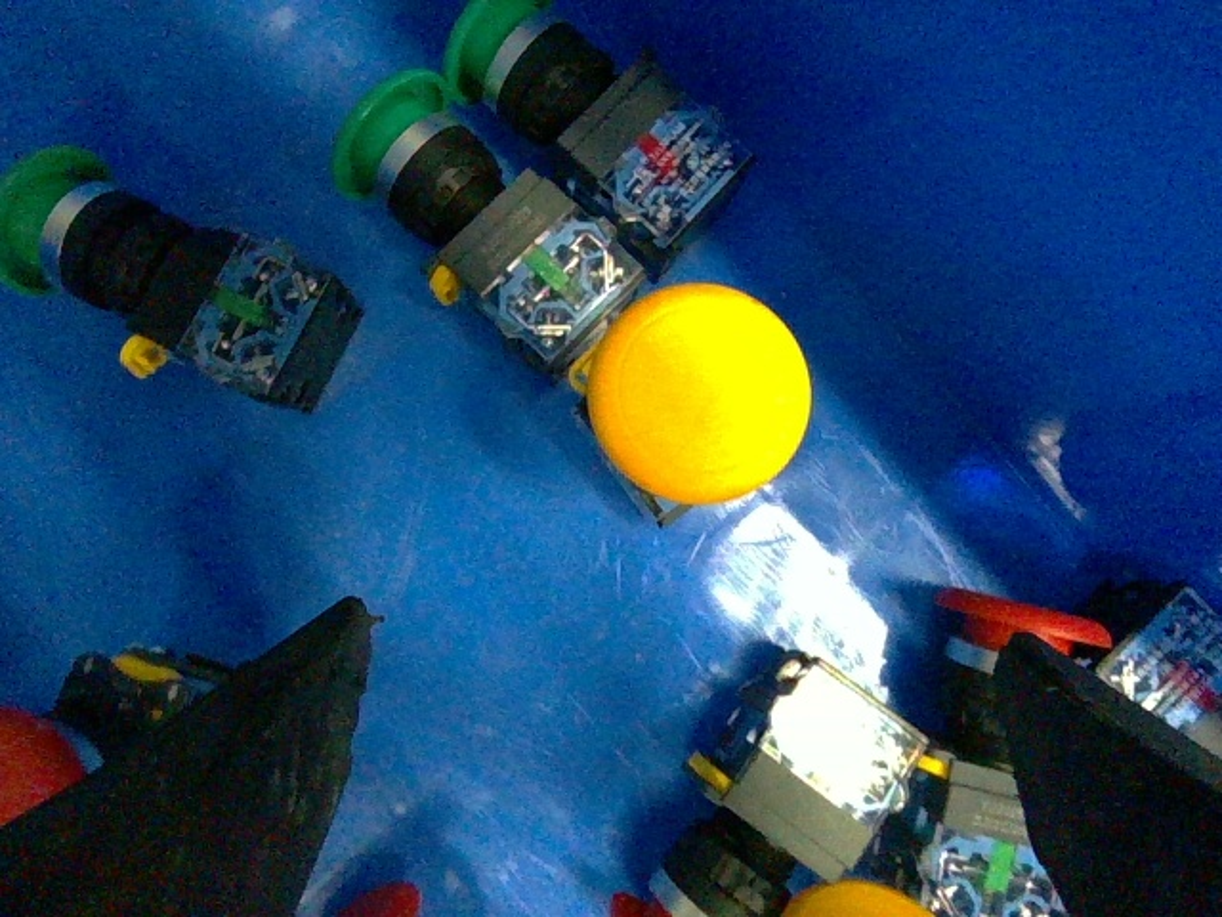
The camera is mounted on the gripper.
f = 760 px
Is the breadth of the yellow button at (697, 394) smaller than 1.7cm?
No

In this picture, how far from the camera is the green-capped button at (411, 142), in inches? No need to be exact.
About 7in

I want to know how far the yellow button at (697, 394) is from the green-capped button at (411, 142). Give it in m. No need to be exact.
About 0.11m

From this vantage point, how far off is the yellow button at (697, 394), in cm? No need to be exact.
About 12cm

